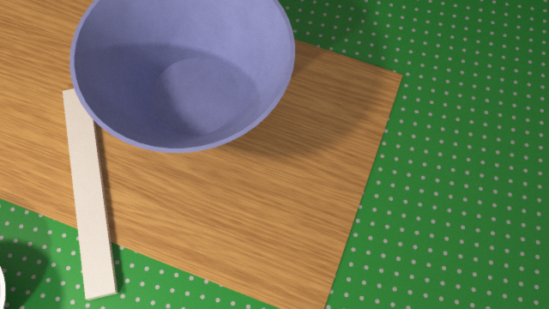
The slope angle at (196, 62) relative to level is 2°.
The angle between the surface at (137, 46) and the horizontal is 60°.
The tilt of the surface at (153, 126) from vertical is 30°.
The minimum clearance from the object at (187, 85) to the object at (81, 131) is 5.0 centimetres.
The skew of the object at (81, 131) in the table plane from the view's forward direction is 15°.
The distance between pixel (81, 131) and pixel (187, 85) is 12.6 centimetres.
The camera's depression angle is 68°.
